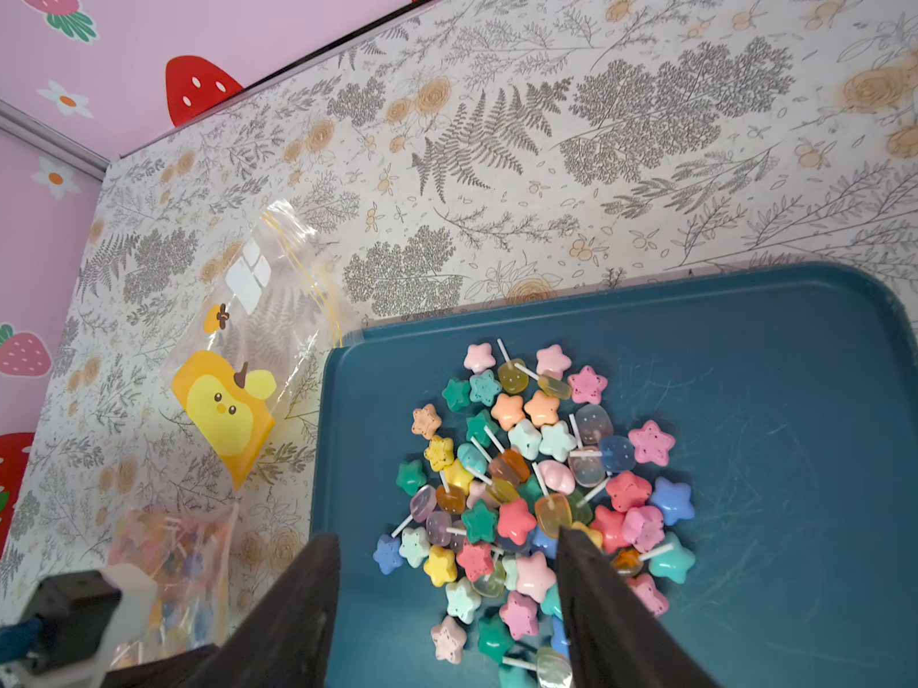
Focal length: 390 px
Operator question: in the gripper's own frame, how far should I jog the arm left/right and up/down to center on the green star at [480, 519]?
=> 2.1 centimeters to the right, 11.9 centimeters down
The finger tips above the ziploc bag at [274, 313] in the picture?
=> no
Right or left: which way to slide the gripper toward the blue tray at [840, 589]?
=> right
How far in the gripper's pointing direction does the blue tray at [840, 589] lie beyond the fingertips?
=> around 5.5 centimeters
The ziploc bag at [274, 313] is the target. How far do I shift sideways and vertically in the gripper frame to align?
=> 18.7 centimeters to the left, 7.7 centimeters down
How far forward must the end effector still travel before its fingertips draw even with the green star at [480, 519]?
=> around 10.9 centimeters
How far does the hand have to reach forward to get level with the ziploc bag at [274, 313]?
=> around 31.7 centimeters
